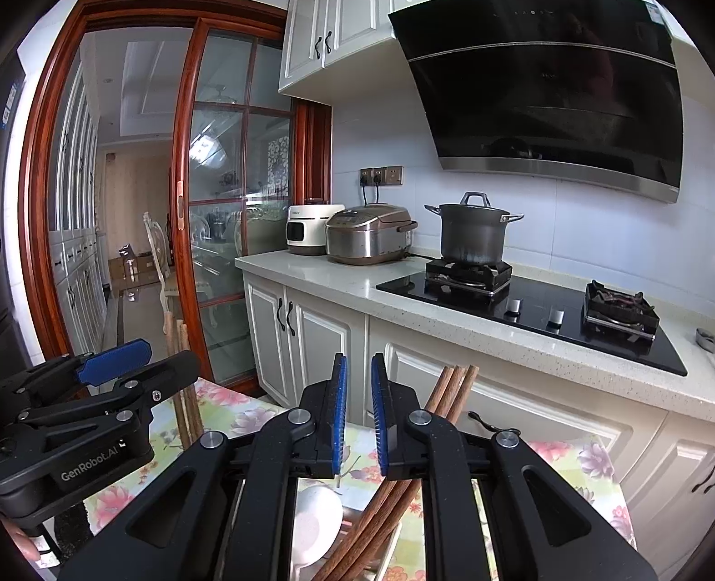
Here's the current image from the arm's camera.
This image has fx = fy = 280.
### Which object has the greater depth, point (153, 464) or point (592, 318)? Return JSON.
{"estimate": "point (592, 318)"}

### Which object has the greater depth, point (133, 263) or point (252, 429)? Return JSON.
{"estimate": "point (133, 263)"}

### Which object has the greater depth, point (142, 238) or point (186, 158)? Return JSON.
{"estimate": "point (142, 238)"}

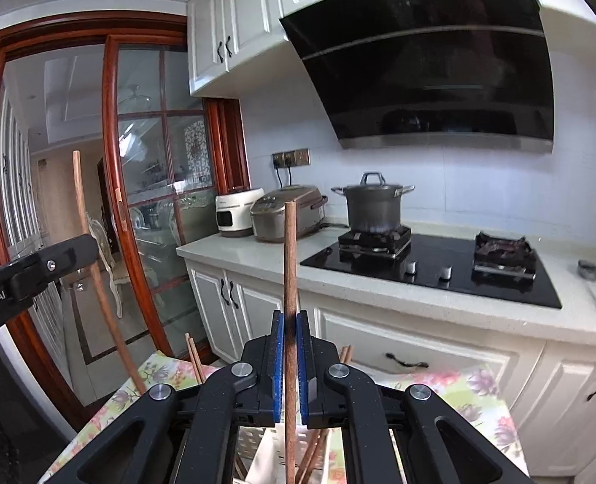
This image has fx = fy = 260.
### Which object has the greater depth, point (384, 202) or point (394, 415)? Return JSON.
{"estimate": "point (384, 202)"}

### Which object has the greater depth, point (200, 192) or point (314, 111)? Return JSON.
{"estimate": "point (200, 192)"}

